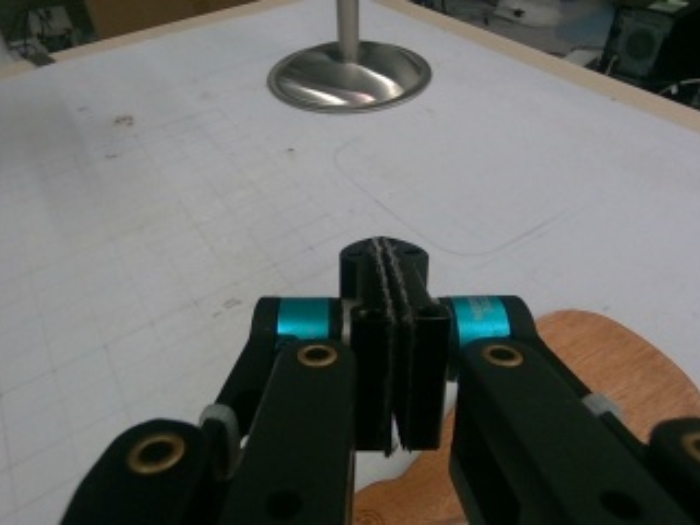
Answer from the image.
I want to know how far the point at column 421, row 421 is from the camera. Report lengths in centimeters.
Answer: Around 8 centimeters
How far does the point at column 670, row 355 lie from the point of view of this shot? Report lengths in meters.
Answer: Around 0.22 meters
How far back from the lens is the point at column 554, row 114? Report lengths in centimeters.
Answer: Around 37 centimeters
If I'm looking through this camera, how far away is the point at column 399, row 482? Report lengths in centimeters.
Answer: Around 18 centimeters
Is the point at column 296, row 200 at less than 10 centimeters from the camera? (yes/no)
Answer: No
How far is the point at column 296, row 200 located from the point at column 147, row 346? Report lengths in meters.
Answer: Around 0.13 meters
